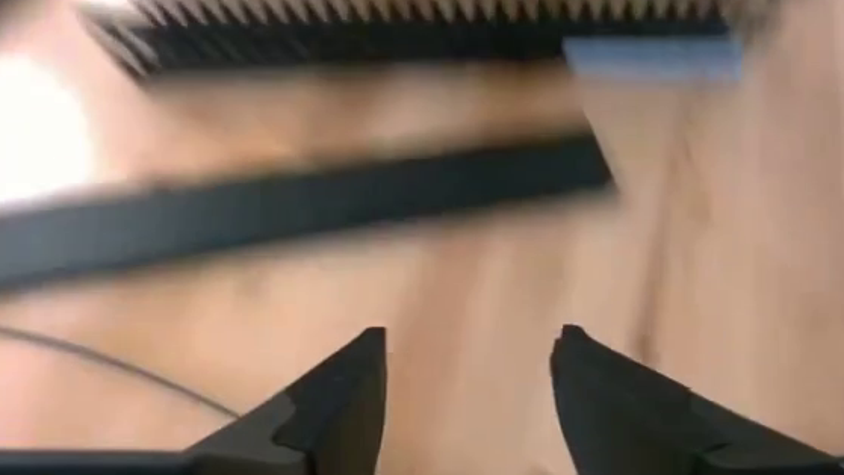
For someone facing the camera, would it be right to tell them the flat black strip at x=268, y=209 is on their right compared to the long black slotted channel bar at x=418, y=26?

Yes.

If the long black slotted channel bar at x=418, y=26 and the flat black strip at x=268, y=209 were packed in a box in reverse order from how the photo shows them, which side would the long black slotted channel bar at x=418, y=26 be on, right or left?

Left.

